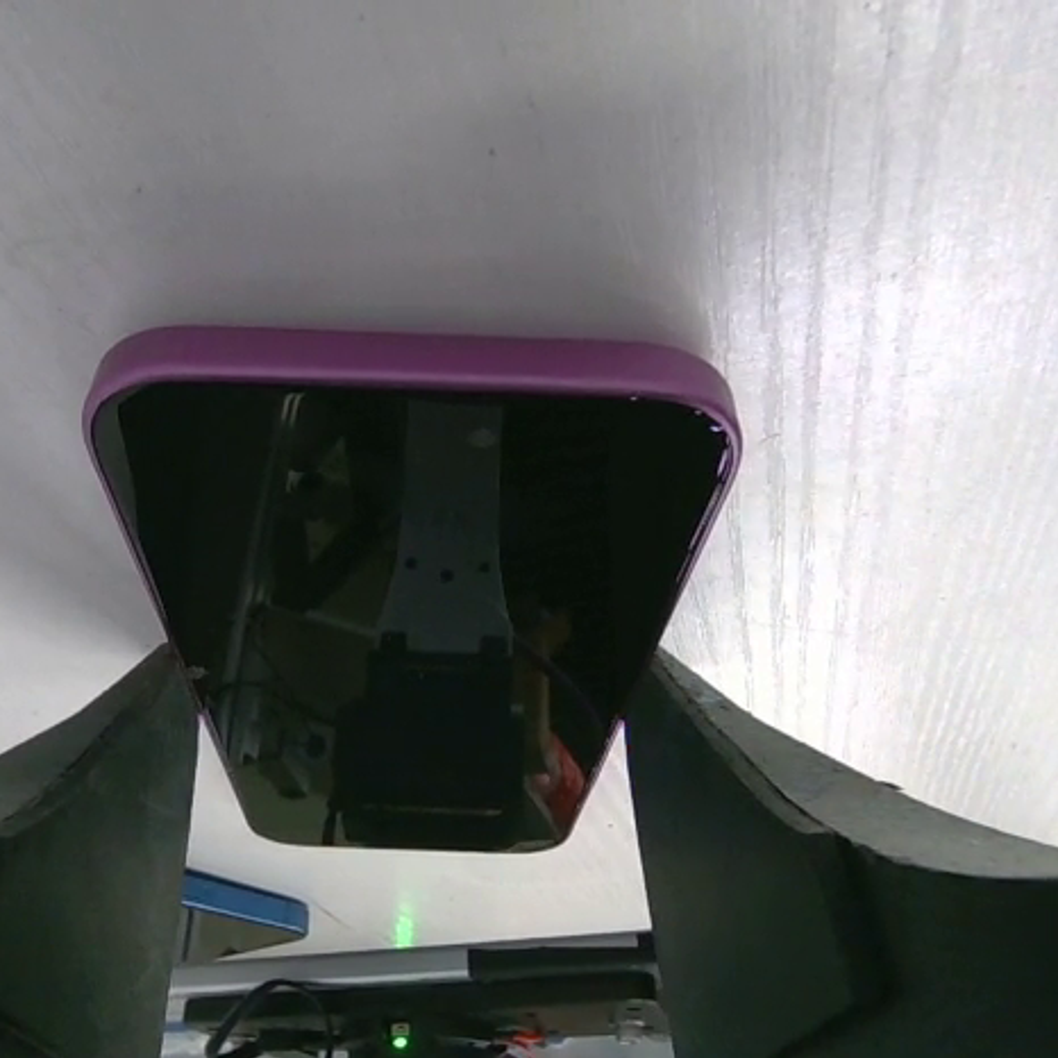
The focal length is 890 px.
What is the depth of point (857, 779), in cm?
8.9
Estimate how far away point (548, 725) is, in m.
0.143
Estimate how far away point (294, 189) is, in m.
0.080
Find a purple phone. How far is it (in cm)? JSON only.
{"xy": [414, 546], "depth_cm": 10.8}
